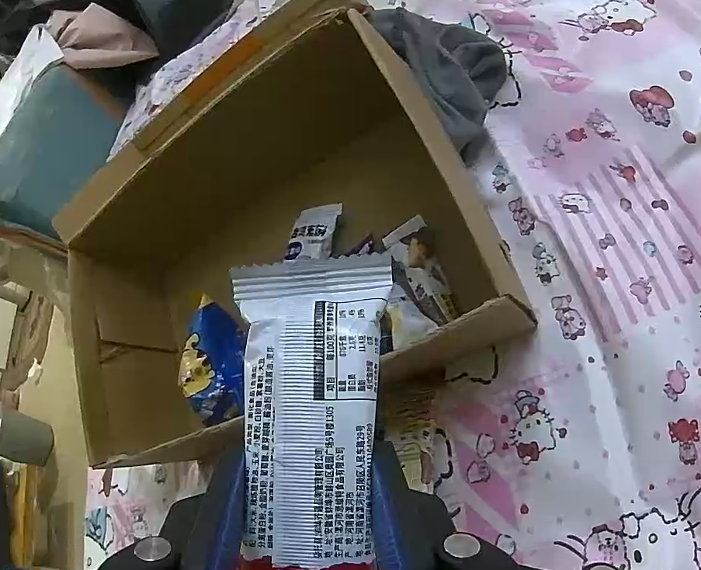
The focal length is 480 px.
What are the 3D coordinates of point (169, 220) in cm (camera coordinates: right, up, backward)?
(-14.1, 5.3, -35.6)

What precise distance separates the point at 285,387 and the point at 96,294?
290mm

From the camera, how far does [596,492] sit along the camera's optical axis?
0.19 m

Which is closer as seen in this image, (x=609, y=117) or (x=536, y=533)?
(x=536, y=533)

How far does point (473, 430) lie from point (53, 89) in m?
0.92

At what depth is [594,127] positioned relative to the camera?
0.26 m

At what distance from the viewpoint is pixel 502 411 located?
0.787 feet

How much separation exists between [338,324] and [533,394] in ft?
0.50

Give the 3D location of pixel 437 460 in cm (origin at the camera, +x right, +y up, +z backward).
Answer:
(4.9, -9.5, -24.8)

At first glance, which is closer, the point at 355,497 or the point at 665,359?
the point at 355,497

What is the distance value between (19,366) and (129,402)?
241.7cm

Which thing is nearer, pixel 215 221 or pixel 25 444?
pixel 215 221

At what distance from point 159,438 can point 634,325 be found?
33.0 centimetres

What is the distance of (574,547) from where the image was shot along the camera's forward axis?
0.592ft

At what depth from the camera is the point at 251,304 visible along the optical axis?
0.416 ft

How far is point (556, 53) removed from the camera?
0.30 metres

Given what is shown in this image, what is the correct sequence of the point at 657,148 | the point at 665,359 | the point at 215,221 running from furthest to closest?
1. the point at 215,221
2. the point at 657,148
3. the point at 665,359

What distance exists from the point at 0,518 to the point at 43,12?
1145 millimetres

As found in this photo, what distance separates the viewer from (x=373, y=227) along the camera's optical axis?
31.2cm

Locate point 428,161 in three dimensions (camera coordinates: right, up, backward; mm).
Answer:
(51, 81, -302)

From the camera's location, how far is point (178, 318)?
39.9cm

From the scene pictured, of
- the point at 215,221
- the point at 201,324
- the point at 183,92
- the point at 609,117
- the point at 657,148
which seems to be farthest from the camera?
the point at 183,92

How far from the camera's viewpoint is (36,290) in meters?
0.96
